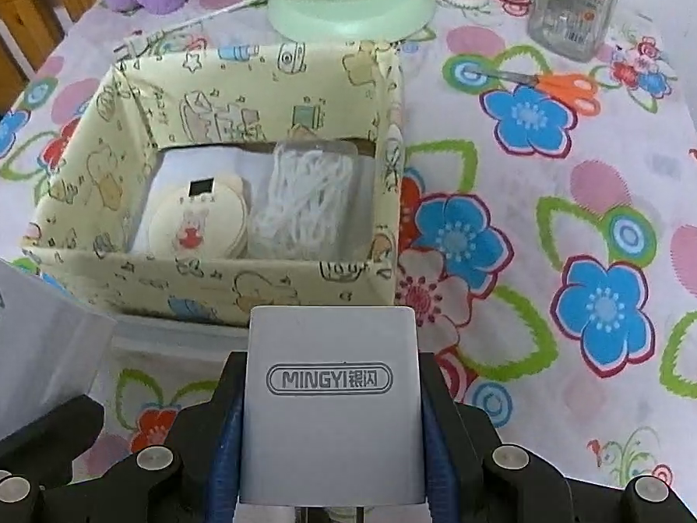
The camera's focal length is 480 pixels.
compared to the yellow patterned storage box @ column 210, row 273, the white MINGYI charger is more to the right in this shot.
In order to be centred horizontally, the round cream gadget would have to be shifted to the right.
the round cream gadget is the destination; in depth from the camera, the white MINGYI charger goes farther
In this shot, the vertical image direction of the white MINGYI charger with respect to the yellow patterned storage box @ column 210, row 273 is down.
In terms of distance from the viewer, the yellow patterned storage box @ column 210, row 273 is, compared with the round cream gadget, closer.
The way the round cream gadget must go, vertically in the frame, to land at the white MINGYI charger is down.
